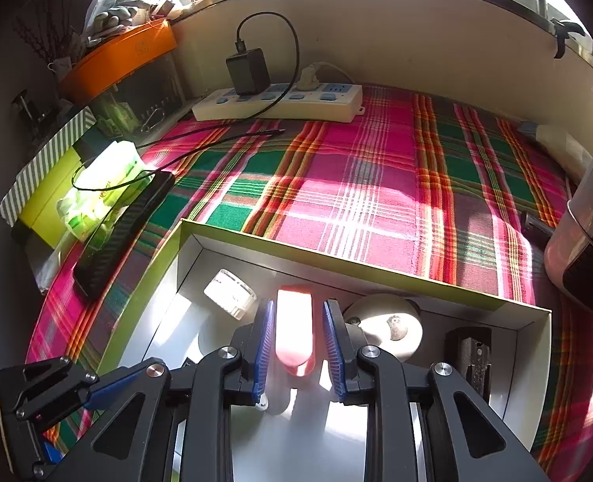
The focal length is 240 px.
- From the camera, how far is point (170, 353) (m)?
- Somewhere near 0.133 metres.
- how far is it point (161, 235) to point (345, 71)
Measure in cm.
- Approximately 35.8 centimetres.
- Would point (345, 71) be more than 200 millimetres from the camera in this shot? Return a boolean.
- True
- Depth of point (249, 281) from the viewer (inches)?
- 6.1 inches.
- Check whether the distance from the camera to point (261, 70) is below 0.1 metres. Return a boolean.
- False
